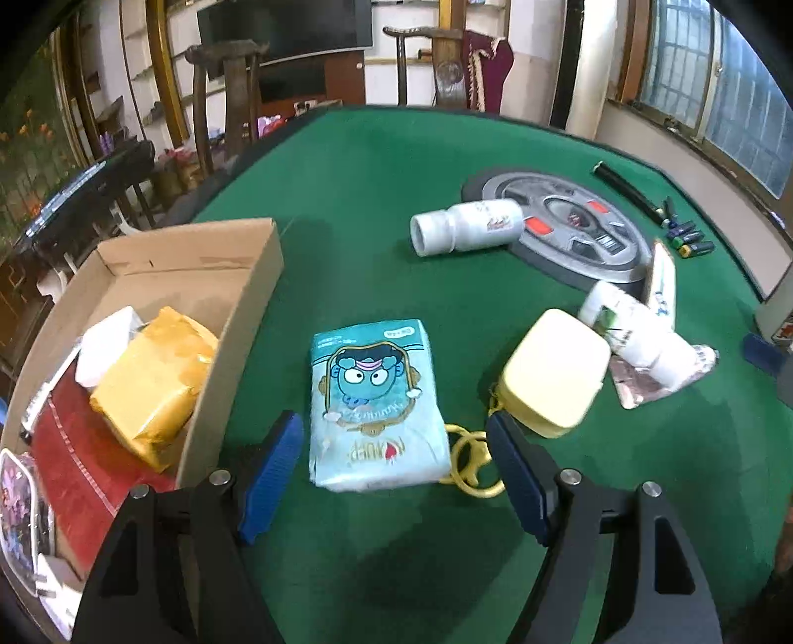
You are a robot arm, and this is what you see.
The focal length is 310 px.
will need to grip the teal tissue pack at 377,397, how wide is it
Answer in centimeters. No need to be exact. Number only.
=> 5
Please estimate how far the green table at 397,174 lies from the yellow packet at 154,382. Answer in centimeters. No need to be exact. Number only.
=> 29
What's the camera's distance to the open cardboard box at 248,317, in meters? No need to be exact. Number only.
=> 0.14
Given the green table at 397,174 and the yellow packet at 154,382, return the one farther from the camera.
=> green table
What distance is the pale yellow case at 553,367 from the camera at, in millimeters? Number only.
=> 131
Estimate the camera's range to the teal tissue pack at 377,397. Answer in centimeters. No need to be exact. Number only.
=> 12
